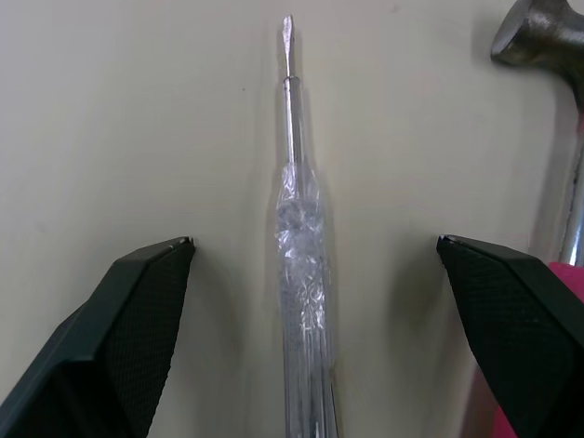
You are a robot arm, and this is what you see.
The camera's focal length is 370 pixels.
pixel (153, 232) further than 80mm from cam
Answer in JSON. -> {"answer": true}
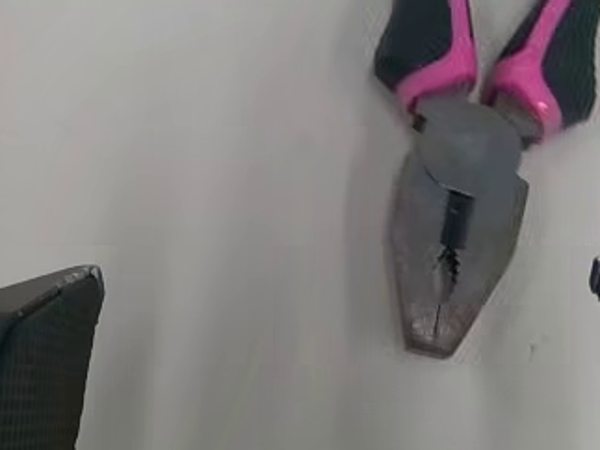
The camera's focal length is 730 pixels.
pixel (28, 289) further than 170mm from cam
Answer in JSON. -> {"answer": false}
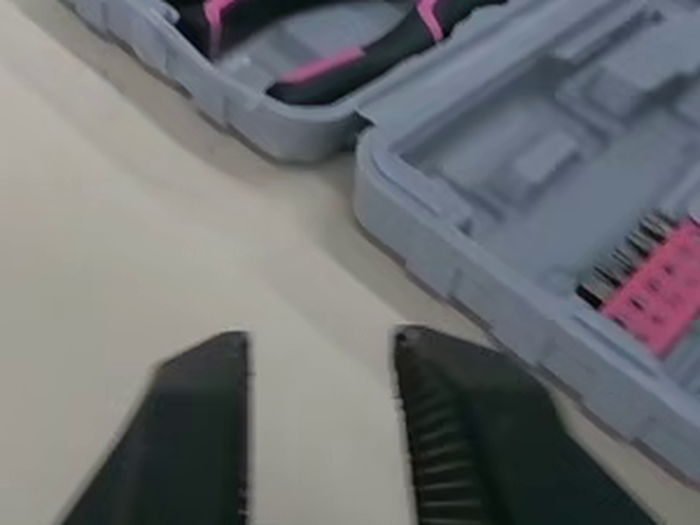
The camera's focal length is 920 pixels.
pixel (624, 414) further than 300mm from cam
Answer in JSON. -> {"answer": false}
